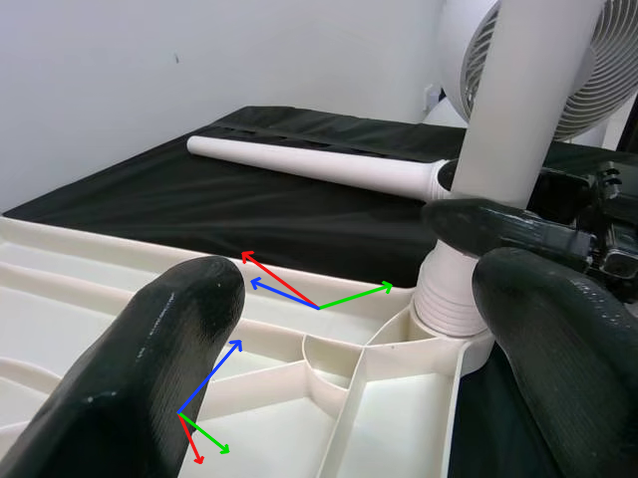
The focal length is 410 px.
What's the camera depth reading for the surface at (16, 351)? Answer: 288 mm
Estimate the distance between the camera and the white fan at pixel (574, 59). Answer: 167 mm
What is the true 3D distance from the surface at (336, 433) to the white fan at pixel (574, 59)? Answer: 204 mm
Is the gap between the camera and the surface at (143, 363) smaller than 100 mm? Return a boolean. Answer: true
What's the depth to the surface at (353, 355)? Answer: 247 mm
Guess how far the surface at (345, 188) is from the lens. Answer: 463 mm
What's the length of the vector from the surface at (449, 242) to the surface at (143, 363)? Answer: 172 mm
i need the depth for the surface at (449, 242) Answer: 206 mm
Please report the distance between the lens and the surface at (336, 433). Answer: 210 mm
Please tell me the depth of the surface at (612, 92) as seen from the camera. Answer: 386 mm
